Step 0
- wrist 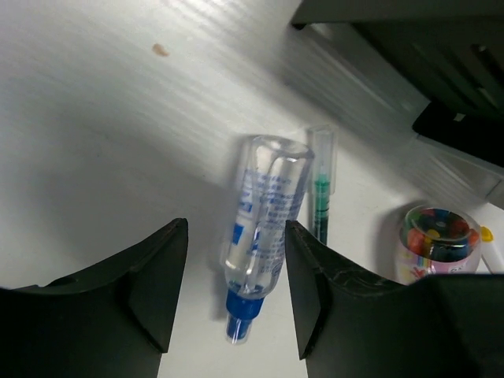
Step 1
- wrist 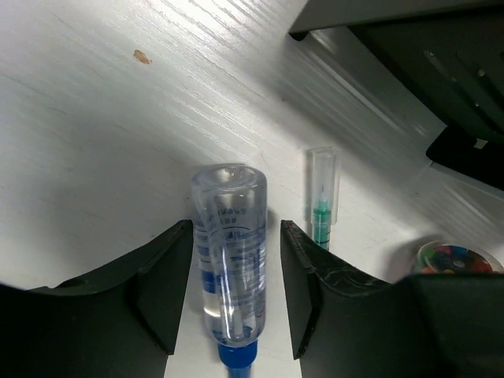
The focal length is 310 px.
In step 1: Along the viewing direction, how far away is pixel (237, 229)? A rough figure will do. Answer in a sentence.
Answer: From the lens, pixel (237, 229) is about 0.13 m away.
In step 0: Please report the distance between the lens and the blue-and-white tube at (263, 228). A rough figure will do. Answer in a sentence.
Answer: The blue-and-white tube at (263, 228) sits 0.17 m from the camera.
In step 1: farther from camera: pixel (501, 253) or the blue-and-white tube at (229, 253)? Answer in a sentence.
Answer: Comparing how far pixel (501, 253) and the blue-and-white tube at (229, 253) are from the camera, the farther is pixel (501, 253).
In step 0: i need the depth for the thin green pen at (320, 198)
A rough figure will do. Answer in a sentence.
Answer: The camera sees the thin green pen at (320, 198) at a depth of 0.18 m.
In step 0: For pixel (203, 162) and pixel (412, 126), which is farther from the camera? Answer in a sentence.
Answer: Checking pixel (203, 162) against pixel (412, 126), the farther from the camera turns out to be pixel (412, 126).
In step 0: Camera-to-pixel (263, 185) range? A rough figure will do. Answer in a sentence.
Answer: Pixel (263, 185) is at a depth of 0.16 m.
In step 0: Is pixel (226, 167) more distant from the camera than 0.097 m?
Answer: Yes
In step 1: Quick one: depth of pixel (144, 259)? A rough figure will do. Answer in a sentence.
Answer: The depth of pixel (144, 259) is 0.09 m.
